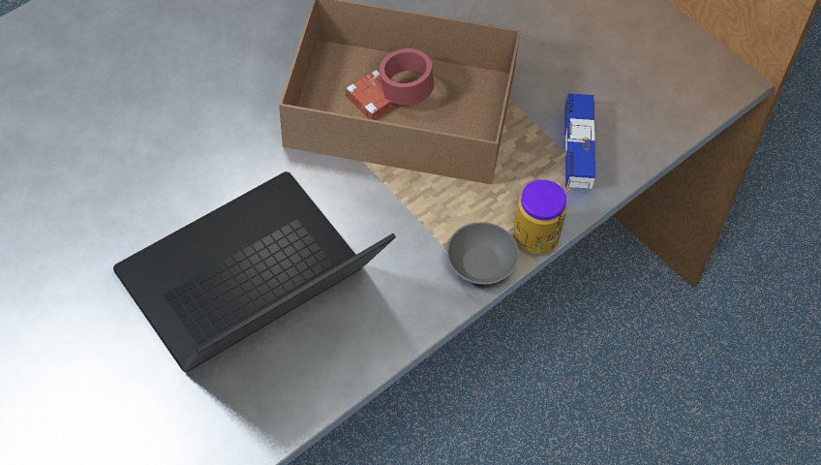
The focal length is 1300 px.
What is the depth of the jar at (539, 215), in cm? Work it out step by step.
Real size ~ 13.2 cm
Endpoints: (530, 253), (548, 180)
Size in the image = sqrt((548 - 530)**2 + (253 - 180)**2) = 75 px
Depth = focal length * real size / size in the image = 1300 * 13.2 / 75 = 228.8 cm
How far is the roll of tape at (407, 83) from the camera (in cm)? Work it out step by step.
Real size ~ 10.7 cm
Endpoints: (402, 48), (410, 104)
Size in the image = sqrt((410 - 402)**2 + (104 - 48)**2) = 57 px
Depth = focal length * real size / size in the image = 1300 * 10.7 / 57 = 244.0 cm
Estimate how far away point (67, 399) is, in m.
2.050
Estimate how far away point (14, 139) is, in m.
2.318
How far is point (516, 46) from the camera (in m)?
2.317
